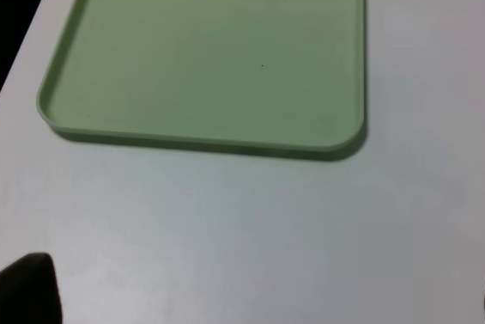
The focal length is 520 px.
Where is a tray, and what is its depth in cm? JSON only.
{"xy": [206, 51], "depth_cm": 45.4}
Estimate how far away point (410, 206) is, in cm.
38.0
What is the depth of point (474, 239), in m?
0.37
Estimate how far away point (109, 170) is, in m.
0.40
